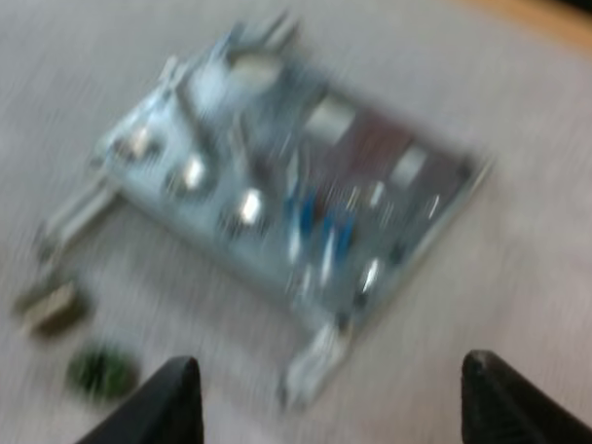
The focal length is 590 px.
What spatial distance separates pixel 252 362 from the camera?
1.440 ft

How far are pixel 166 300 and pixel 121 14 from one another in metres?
0.289

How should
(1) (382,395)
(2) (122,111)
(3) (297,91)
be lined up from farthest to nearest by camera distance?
(2) (122,111) > (3) (297,91) > (1) (382,395)

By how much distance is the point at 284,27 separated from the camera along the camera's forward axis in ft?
1.783

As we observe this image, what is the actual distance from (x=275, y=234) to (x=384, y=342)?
118 mm

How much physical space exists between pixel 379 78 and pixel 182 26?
0.192 metres

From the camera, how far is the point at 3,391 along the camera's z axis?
43.0 centimetres

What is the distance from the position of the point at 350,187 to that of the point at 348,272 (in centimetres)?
6.6

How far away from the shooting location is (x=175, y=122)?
1.507ft

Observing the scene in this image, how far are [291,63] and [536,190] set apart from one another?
231mm

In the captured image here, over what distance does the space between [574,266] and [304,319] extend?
0.723 feet

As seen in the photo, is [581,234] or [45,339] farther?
[581,234]

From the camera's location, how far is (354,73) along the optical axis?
54.6cm

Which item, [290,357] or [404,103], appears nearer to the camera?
[290,357]

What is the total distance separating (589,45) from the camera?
567 millimetres

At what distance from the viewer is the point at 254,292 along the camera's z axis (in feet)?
1.511

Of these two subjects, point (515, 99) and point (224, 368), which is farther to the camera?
point (515, 99)

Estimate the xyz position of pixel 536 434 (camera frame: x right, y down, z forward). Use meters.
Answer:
(0.033, 0.029, 0.082)

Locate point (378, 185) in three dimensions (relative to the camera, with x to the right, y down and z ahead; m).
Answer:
(0.061, -0.027, 0.439)

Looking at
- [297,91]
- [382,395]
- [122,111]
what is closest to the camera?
[382,395]

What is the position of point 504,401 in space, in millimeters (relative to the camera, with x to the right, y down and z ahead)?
(32, 28, 92)

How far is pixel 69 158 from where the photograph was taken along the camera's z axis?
0.505 meters

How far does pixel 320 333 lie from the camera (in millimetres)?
425
